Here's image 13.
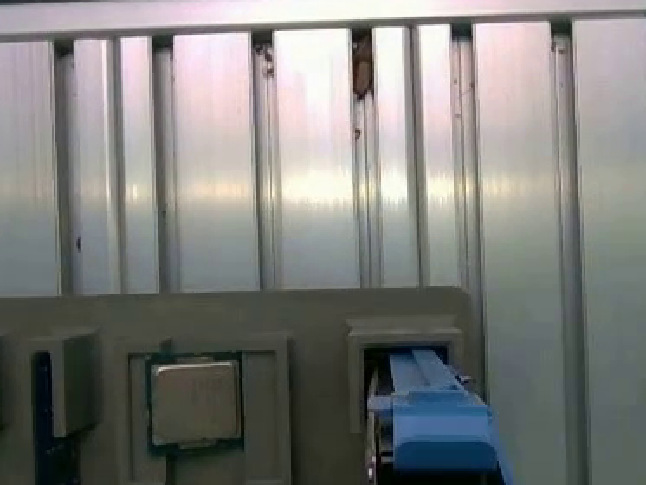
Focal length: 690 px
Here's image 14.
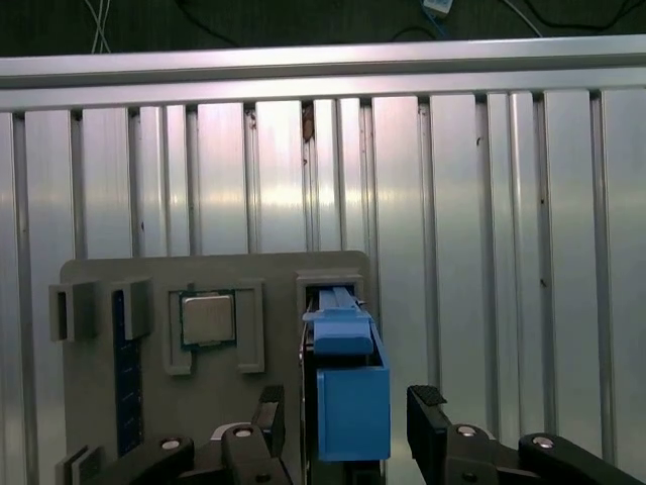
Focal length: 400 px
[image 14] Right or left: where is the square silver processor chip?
left
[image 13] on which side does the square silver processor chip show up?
left
